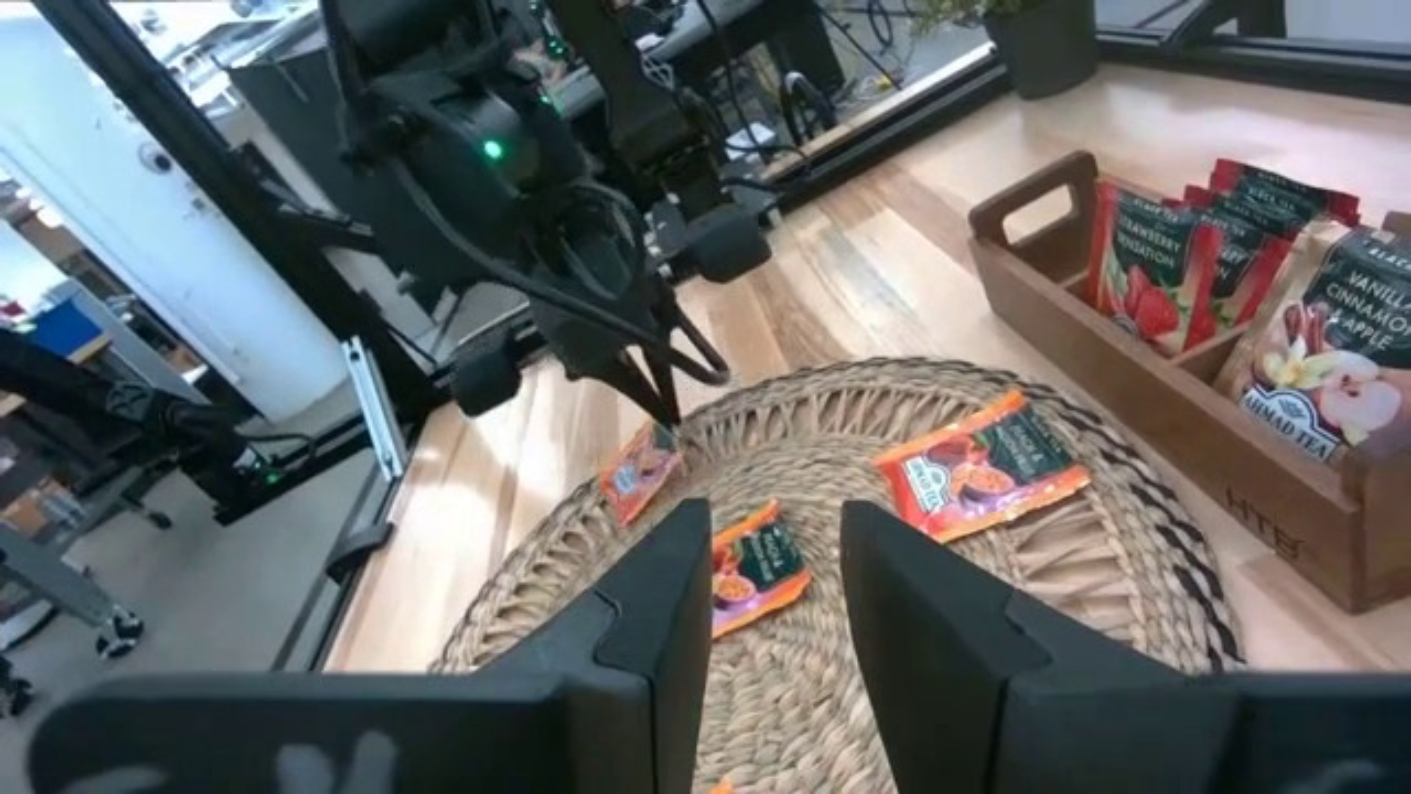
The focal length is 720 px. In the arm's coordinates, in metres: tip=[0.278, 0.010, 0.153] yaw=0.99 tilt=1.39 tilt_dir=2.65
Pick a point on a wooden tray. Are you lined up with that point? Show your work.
Wooden tray: pixel (1326, 510)
Going straight down, the gripper lands: below the image
Gap right in the image ~ 0.119 m
Gap up in the image ~ 0.068 m
Image right, in the arm's axes = (cos(yaw), sin(yaw)) = (cos(0.99), sin(0.99)) = (0.549, 0.836)
Image up, in the arm's axes = (-sin(yaw), cos(yaw)) = (-0.836, 0.549)
Move = gap right * image right + gap up * image up = 0.119 * (0.549, 0.836) + 0.068 * (-0.836, 0.549) = (0.008, 0.137) m
Goal = tip + move = (0.278, 0.010) + (0.008, 0.137) = (0.286, 0.147) m
Distance to move = sqrt(0.008**2 + 0.137**2) = 0.137 m
Lined up (within 0.02 m)? 0.137 >= 0.02, so no
